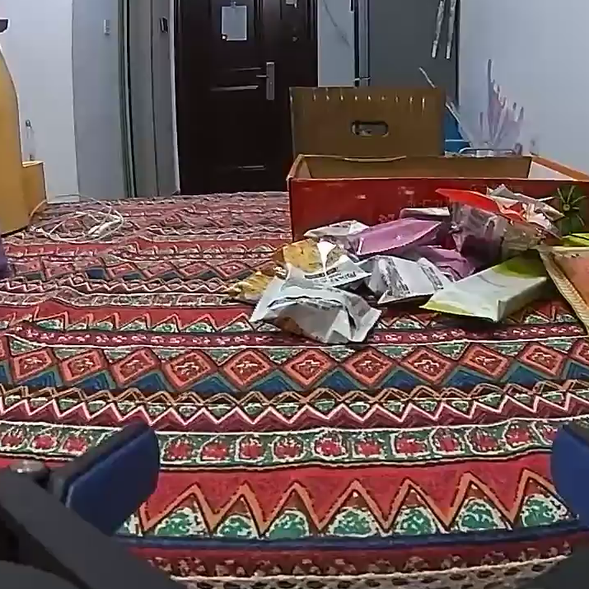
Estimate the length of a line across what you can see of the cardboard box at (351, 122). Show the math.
Actual span ~ 38.2 cm
Endpoints: (292, 122), (443, 122)
Span in the image = 443 - 292 = 151 px
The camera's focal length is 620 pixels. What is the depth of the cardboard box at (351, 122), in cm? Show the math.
Depth = focal length * actual span / span in the image = 620 * 38.2 / 151 = 156.8 cm
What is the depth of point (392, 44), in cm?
321.3
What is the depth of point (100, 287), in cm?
49.9
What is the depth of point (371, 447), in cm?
27.9
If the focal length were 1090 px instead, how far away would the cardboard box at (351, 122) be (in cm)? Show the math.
Depth = focal length * actual span / span in the image = 1090 * 38.2 / 151 = 275.7 cm
